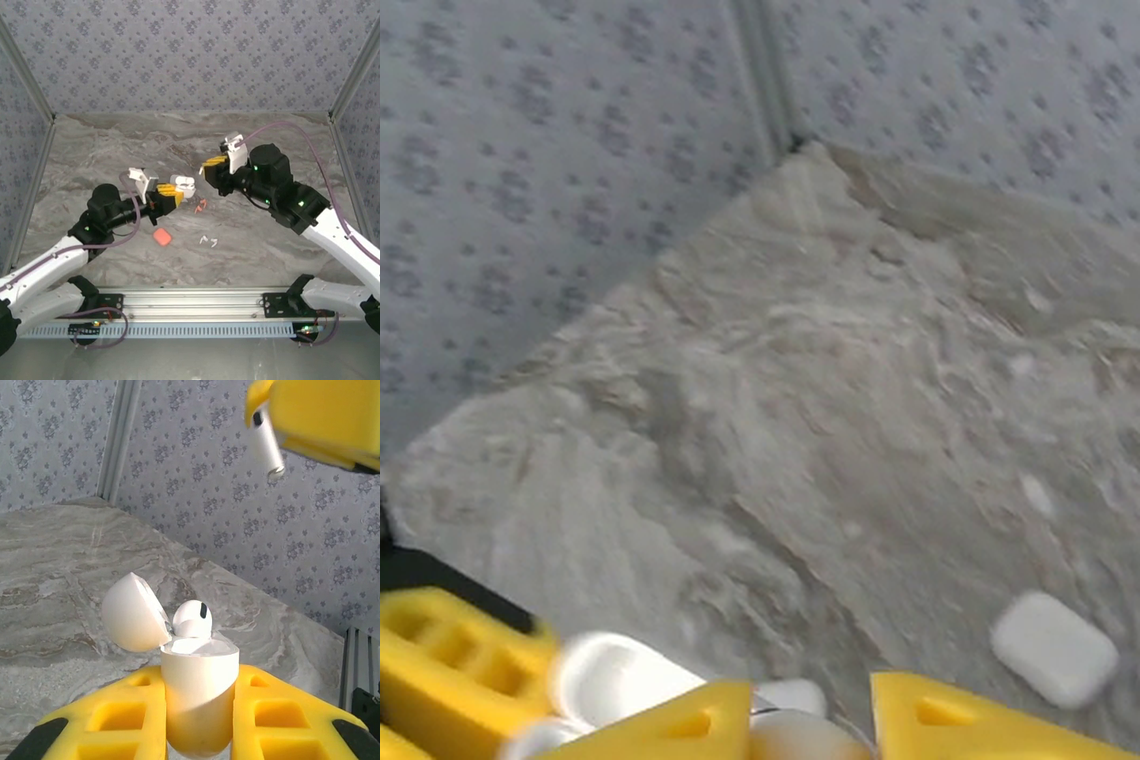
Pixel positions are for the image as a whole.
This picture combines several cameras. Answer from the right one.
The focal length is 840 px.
What depth would a depth sensor at the camera report for the closed white case at pixel <1052, 649> in inches? Leave out the unit.
Answer: 16.5
Width of the closed white case at pixel <1052, 649> please. I need it in inches. Leave out the unit.
Answer: 2.4
